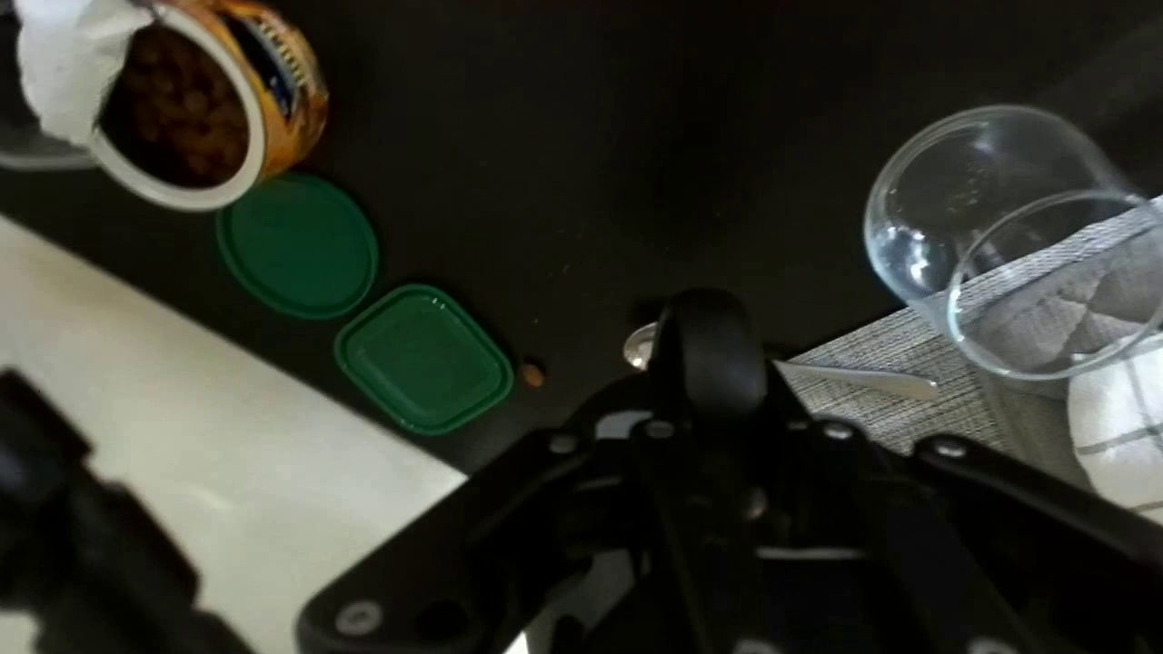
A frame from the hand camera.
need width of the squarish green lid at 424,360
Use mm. It's about 93 mm across.
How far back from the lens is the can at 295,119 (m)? About 0.294 m.
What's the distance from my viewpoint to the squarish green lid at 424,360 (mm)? The depth is 395 mm.
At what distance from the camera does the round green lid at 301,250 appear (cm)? Estimated at 36.8 cm.
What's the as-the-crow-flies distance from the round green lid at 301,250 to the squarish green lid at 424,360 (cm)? About 9.1 cm apart.
